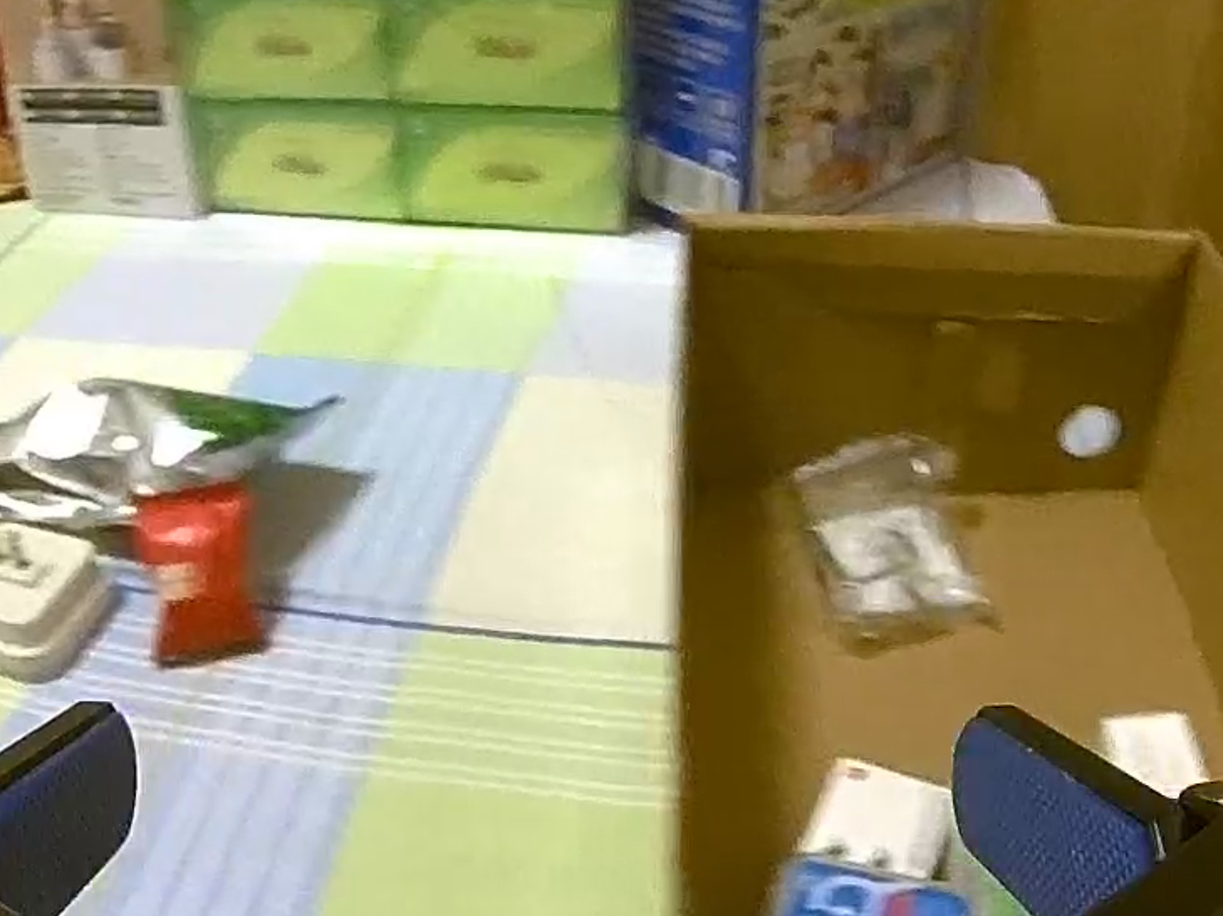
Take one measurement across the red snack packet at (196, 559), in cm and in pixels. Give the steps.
Actual size ≈ 6.5 cm
Edges: (187, 491), (211, 657)
Apparent size = √((211 - 187)² + (657 - 491)²) = 168 px
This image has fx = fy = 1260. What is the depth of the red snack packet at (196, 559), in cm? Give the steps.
Distance from the camera = focal length × actual size / apparent size = 1260 × 6.5 / 168 = 48.8 cm
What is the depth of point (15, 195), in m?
0.807
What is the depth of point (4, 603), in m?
0.465
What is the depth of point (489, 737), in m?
0.441
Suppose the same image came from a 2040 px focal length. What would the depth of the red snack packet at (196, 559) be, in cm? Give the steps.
Distance from the camera = focal length × actual size / apparent size = 2040 × 6.5 / 168 = 78.9 cm
